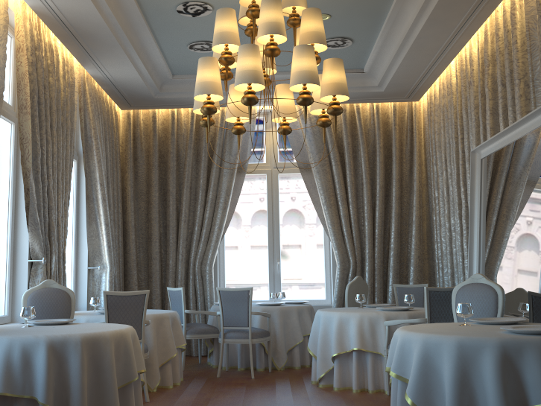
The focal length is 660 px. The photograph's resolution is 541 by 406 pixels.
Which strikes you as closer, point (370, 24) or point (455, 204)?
point (370, 24)

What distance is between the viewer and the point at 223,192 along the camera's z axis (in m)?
10.7

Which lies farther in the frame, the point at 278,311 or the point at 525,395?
the point at 278,311

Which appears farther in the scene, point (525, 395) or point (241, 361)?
point (241, 361)

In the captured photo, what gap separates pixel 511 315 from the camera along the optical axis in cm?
637

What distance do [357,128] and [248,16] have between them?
5414mm

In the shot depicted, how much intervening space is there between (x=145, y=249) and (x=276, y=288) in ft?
7.44

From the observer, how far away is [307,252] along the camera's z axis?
57.7ft

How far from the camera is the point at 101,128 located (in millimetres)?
9500

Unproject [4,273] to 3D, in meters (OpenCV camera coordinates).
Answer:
(-2.89, 0.77, 7.06)

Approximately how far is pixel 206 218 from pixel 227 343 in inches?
98.9

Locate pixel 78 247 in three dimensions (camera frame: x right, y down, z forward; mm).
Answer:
(-2823, 659, 9595)

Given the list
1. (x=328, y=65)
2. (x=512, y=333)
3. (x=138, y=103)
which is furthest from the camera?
(x=138, y=103)

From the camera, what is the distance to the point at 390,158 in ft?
36.4

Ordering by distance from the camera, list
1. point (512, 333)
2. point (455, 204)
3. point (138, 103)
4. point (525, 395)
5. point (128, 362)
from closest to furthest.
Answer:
1. point (525, 395)
2. point (512, 333)
3. point (128, 362)
4. point (455, 204)
5. point (138, 103)

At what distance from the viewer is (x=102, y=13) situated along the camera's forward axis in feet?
23.1

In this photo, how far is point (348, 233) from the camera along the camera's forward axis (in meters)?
10.6

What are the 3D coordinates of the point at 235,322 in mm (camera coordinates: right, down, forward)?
(-438, 1502, 8323)

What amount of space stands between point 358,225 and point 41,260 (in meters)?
5.41

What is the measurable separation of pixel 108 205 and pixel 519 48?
5718 mm

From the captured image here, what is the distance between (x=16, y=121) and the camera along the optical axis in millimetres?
7307

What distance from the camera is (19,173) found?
23.9 ft

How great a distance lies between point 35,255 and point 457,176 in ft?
18.5
